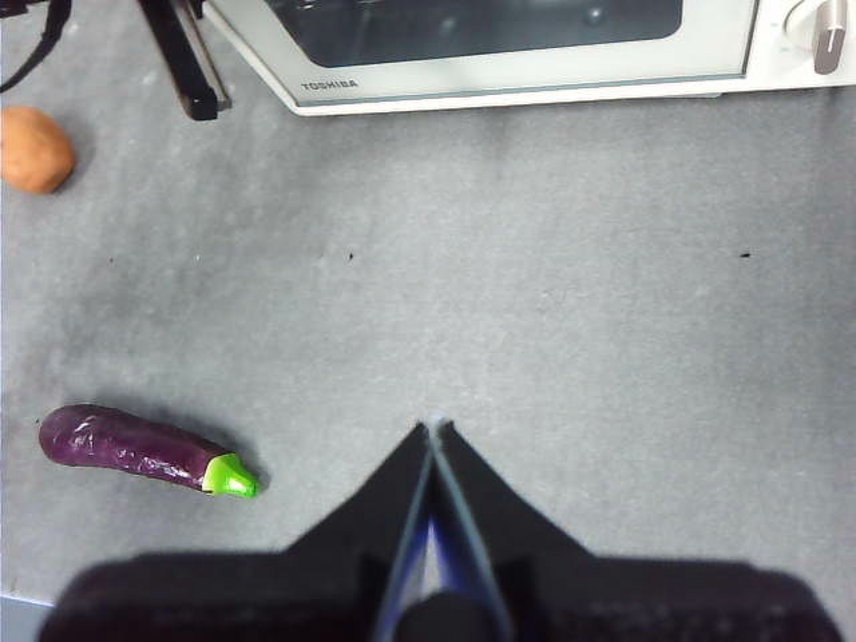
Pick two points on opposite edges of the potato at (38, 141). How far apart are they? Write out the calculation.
Actual size: about 7.2 cm
Opposite edges: (38, 110), (38, 193)
Size in pixels = 193 - 110 = 83 px
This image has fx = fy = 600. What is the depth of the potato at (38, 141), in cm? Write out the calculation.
Distance from the camera = focal length * actual size / size in pixels = 600 * 7.2 / 83 = 52.0 cm
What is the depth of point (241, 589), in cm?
5.3
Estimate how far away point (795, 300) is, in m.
0.33
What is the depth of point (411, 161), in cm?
43.2
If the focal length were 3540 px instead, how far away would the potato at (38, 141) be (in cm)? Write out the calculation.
Distance from the camera = focal length * actual size / size in pixels = 3540 * 7.2 / 83 = 307.1 cm
